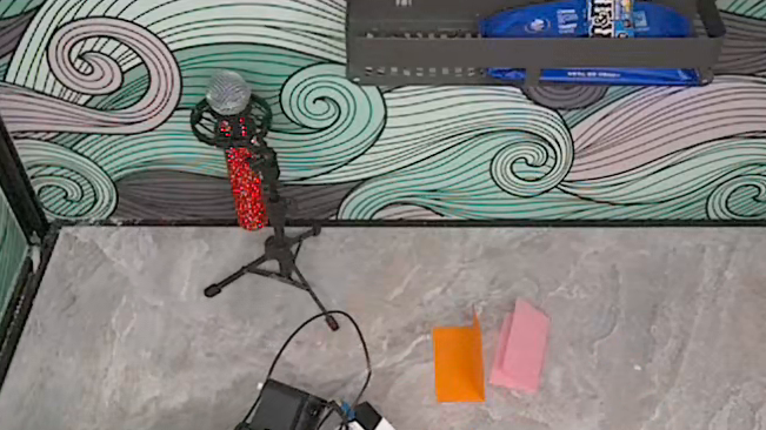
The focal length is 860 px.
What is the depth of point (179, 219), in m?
1.279
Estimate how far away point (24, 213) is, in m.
1.225
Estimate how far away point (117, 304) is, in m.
1.148
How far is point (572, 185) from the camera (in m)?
1.237
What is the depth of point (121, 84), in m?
1.105
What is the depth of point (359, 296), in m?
1.154
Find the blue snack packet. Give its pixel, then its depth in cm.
(610, 9), 91.7 cm
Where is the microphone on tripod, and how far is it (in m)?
(231, 116), 1.003 m
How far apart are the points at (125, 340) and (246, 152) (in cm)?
30.4
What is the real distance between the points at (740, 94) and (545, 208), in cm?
30.2
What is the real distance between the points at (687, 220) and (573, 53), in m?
0.460
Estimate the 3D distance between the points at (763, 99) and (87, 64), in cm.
87.5
